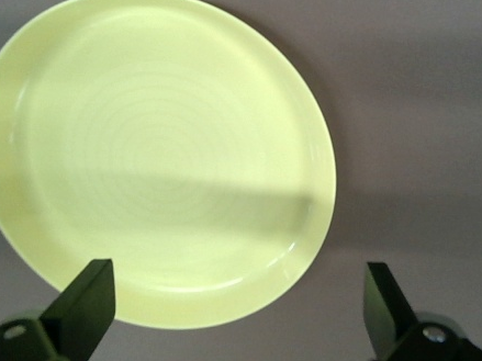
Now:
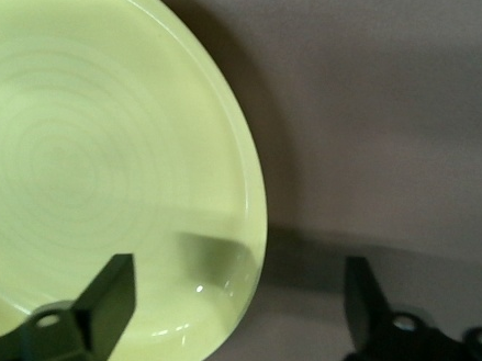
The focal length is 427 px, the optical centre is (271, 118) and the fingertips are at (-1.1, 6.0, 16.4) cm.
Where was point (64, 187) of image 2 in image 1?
[162, 175]
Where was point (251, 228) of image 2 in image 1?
[321, 188]
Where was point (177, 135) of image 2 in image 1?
[258, 124]
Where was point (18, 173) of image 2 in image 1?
[122, 169]
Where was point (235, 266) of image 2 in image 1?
[308, 217]
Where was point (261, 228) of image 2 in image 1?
[331, 186]
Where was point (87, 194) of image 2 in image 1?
[182, 179]
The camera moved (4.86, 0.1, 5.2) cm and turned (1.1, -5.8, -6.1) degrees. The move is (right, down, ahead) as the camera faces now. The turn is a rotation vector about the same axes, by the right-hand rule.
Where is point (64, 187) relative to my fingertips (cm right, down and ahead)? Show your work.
Same point in image 1: (162, 175)
Lens distortion: small
Corrected for the turn = (162, 175) rotated by (-1.1, 5.8, 6.1) degrees = (201, 173)
Parallax in x = 201 - 64 = 137 px
Pixels from centre = 201 - 271 = -70 px
Depth = (focal length * move right - pixels from centre * move ahead) / parallax = (427 * 4.86 - (-70) * 5.2) / 137 = (2075.22 - (-364)) / 137 = 2439.22 / 137 = 17.8 cm
Right of the camera = (x - centre x) * depth / focal length = (64 - 271) * 17.8 / 427 = -8.6 cm
Down from the camera = (y - centre y) * depth / focal length = (187 - 118) * 17.8 / 427 = 2.9 cm
From the fingertips = (right, down, depth) - fingertips = (-8.6, 2.9, 17.8) - (-1.1, 6.0, 16.4) = (-7.5, -3.1, 1.4) cm
Between the fingers? no
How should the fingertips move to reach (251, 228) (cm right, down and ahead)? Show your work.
Same point in image 1: (321, 188)
Lens distortion: small
Corrected for the turn = (321, 188) rotated by (-1.1, 5.8, 6.1) degrees = (357, 205)
Parallax in x = 357 - 251 = 106 px
Pixels from centre = 357 - 271 = 86 px
Depth = (focal length * move right - pixels from centre * move ahead) / parallax = (427 * 4.86 - 86 * 5.2) / 106 = (2075.22 - 447.2) / 106 = 1628.02 / 106 = 15.4 cm
Right of the camera = (x - centre x) * depth / focal length = (251 - 271) * 15.4 / 427 = -0.7 cm
Down from the camera = (y - centre y) * depth / focal length = (228 - 118) * 15.4 / 427 = 4.0 cm
From the fingertips = (right, down, depth) - fingertips = (-0.7, 4.0, 15.4) - (-1.1, 6.0, 16.4) = (0.4, -2.0, -1.0) cm
Between the fingers? no
